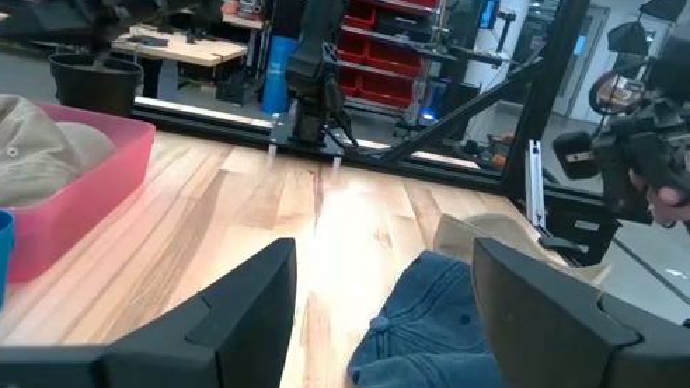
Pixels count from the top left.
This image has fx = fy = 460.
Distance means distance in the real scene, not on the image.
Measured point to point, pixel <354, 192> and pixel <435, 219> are 128 millimeters apart.
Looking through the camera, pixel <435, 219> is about 658 millimeters away.
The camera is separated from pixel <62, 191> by 364 millimeters.
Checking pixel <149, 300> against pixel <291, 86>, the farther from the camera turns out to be pixel <291, 86>.
